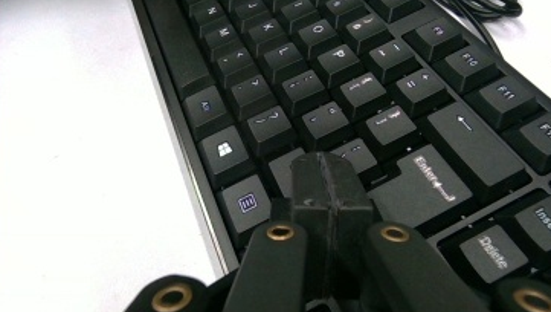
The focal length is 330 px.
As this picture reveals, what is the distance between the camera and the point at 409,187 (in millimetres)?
105

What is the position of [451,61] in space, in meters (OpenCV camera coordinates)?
(0.068, -0.036, 0.125)

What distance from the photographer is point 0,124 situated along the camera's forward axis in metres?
0.18

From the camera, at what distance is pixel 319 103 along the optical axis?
13.2 centimetres

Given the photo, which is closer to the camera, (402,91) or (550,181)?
(550,181)

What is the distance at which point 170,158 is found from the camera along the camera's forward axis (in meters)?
0.15

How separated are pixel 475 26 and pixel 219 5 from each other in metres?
0.12

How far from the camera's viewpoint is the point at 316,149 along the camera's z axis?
122mm

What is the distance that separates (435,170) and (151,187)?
110 mm

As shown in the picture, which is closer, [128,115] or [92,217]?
[92,217]

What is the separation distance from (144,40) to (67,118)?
2.35 inches

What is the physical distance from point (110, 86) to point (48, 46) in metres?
0.07

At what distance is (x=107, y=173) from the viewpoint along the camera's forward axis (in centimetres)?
14.8

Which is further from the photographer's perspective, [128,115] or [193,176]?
[128,115]

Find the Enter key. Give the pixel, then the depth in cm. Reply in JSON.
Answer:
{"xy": [426, 181], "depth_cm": 10.5}

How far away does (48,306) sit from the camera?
0.402ft

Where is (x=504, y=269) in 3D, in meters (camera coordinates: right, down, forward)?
(0.063, 0.031, 0.089)

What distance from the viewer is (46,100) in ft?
0.59
